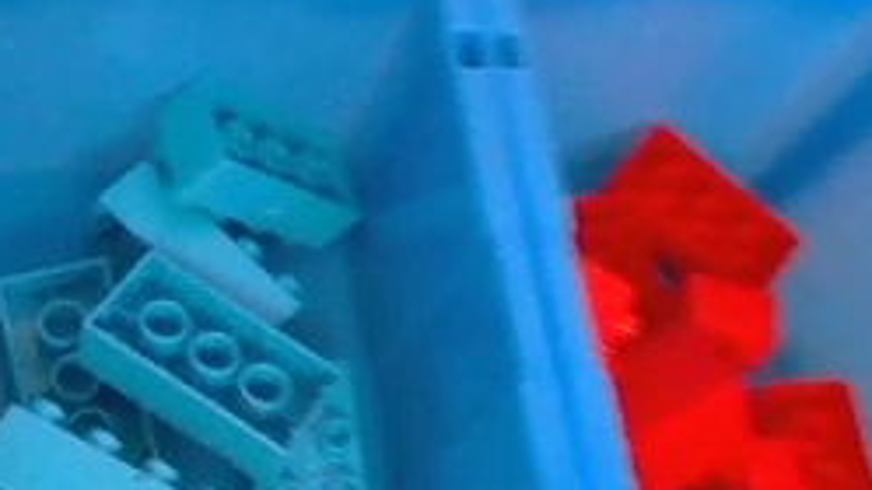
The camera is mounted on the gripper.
How far does the red lego at pixel (667, 208) sit from the blue lego at pixel (169, 341) in metres? 0.180
Out of the red lego at pixel (667, 208) and the blue lego at pixel (169, 341), which one is the farther away? red lego
Let me know the length of the blue lego at pixel (169, 341). (Unit: metres) 0.062
For a two-finger grasp, how wide is the blue lego at pixel (169, 341) in metres? 0.037
